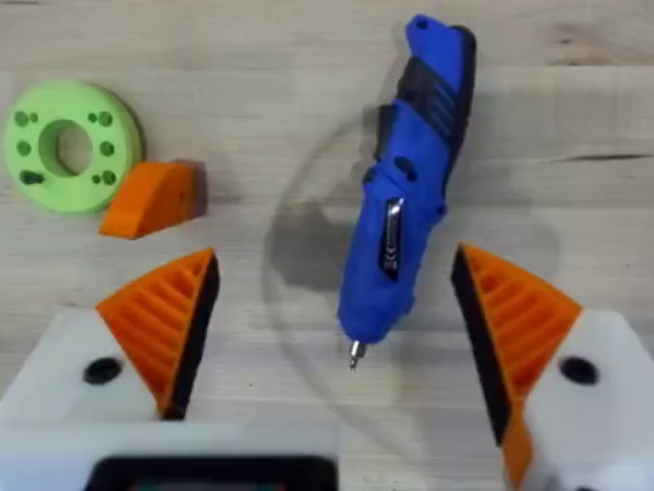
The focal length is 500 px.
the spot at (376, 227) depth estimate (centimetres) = 30.5
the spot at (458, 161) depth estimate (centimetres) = 33.4
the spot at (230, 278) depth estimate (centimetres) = 35.9
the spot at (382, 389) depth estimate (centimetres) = 36.5
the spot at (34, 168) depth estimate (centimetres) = 33.4
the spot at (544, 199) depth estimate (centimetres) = 33.4
